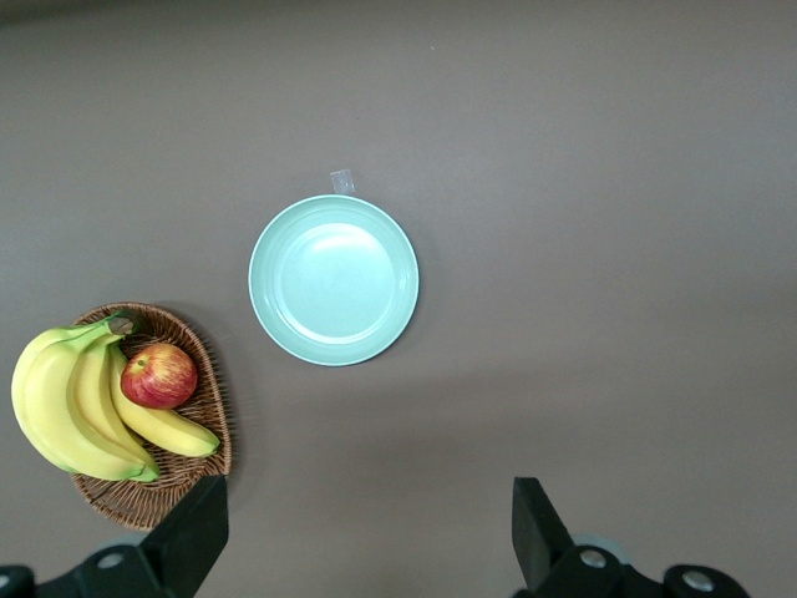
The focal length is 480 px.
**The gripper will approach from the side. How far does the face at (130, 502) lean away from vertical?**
around 66 deg

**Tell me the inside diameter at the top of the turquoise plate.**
around 19 centimetres

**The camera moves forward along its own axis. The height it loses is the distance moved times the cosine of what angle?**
around 5 deg

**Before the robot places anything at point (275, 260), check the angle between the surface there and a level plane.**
around 23 deg

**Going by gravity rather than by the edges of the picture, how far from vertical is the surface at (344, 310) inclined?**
around 88 deg

